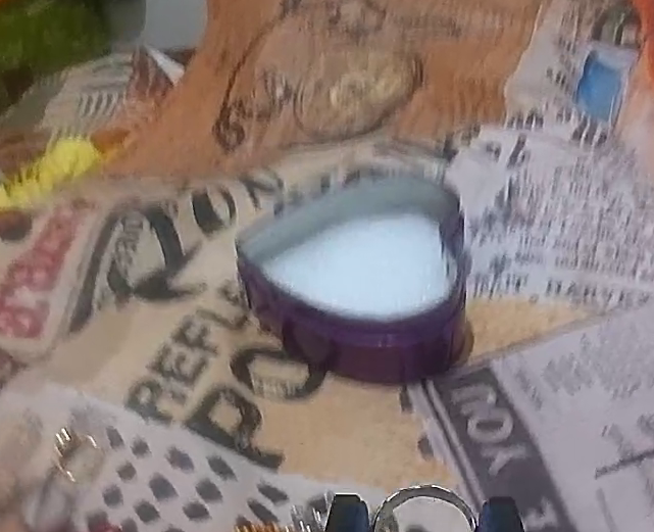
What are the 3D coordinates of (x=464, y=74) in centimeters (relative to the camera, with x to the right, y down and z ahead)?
(11.8, -17.5, 54.2)

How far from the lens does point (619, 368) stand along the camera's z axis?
0.219 metres

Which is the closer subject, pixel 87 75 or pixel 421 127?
pixel 421 127

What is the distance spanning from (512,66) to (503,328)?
368 mm

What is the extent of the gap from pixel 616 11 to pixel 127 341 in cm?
70.1

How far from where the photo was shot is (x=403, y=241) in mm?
274

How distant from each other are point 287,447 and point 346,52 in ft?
1.636

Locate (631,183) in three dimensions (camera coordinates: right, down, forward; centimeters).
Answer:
(16.6, -5.0, 32.0)

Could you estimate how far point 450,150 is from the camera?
39.0 cm

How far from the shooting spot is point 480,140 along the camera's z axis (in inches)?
16.70

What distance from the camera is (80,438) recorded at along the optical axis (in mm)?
220

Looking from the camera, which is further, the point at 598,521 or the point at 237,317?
the point at 237,317

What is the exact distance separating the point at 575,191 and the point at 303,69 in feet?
1.247

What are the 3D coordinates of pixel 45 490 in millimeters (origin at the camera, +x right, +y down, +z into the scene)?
(-104, 76, 201)

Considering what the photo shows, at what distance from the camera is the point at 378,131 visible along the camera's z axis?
54.5cm

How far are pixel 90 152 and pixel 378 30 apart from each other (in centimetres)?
35.0

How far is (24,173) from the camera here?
0.654m

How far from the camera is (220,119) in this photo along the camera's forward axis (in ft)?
2.063

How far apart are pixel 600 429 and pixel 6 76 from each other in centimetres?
141.1

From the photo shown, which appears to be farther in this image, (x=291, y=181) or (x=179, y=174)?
(x=179, y=174)

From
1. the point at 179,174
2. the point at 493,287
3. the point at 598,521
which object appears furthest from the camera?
the point at 179,174

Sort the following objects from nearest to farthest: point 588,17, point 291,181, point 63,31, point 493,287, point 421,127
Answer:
point 493,287 → point 291,181 → point 421,127 → point 588,17 → point 63,31

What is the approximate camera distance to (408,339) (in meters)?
0.224
